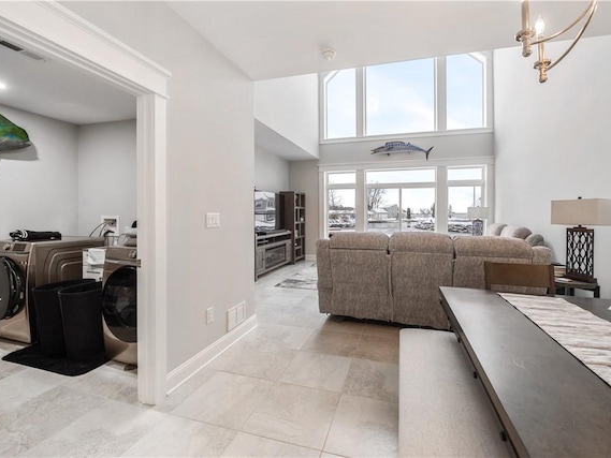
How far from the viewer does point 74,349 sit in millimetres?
2256

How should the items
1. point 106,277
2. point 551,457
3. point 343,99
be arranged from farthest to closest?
point 343,99, point 106,277, point 551,457

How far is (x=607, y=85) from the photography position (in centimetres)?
236

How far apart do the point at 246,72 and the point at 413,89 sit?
569 cm

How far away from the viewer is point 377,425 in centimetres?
151

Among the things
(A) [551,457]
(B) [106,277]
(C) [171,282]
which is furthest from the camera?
(B) [106,277]

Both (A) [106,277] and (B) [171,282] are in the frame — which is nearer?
(B) [171,282]

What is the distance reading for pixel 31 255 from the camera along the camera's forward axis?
2.52 metres

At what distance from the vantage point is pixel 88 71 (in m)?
1.42

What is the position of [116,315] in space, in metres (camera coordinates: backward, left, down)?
(-2.22, 1.44, 0.67)

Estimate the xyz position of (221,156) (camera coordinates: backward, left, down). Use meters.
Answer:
(-2.31, 0.67, -0.59)

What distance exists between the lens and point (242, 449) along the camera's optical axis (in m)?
1.38

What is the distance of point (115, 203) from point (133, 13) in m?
2.33

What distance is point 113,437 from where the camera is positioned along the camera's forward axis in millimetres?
1507

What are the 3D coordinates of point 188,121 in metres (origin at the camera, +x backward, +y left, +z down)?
(-1.96, 0.79, -0.74)

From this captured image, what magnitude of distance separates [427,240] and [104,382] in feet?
8.99

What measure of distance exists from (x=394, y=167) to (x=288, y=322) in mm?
5099

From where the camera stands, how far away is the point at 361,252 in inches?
107

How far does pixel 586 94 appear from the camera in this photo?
8.71 feet

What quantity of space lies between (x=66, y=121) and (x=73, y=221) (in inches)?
44.7

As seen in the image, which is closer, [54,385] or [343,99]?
[54,385]

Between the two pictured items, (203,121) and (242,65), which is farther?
(242,65)

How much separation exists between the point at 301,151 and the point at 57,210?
168 inches
